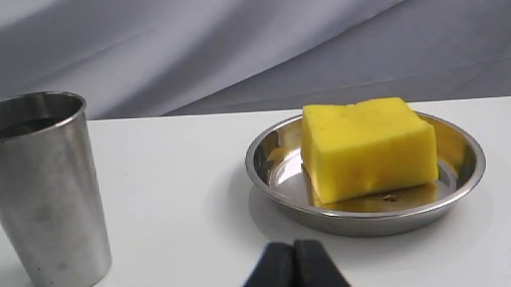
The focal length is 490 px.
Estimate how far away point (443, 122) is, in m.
0.525
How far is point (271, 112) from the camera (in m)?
0.686
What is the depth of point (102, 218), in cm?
40.2
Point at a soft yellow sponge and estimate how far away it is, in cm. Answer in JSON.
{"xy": [371, 147], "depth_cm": 44.8}
